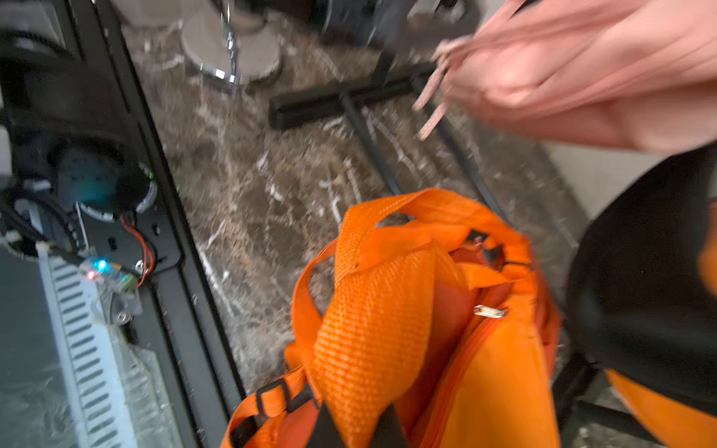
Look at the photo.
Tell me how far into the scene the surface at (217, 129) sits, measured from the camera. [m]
From where the picture was taken, the surface at (217, 129) is about 0.359 m away.
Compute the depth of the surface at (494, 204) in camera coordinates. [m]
Seen from the camera, the surface at (494, 204) lies at a depth of 0.453 m.
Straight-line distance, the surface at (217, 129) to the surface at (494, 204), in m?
The distance from the surface at (217, 129) to the surface at (494, 204) is 0.470 m.
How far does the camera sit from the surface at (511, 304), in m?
Seen from the camera, the surface at (511, 304) lies at a depth of 0.278 m.
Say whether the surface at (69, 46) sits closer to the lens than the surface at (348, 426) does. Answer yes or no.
no
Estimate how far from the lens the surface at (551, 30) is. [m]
Relative to the camera, the surface at (551, 30) sits at a depth of 0.160 m.
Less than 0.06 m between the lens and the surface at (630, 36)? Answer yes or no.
no
